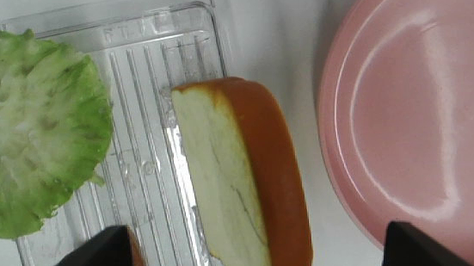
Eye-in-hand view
The plate @ (425, 111) is out of line with the gripper, and to fix that it must be moved in the image to the left.
The plate @ (425, 111), as compared with the tray @ (151, 40), is found further to the right in the image.
Vertical direction in the photo, the tray @ (151, 40) to the plate @ (425, 111): down.
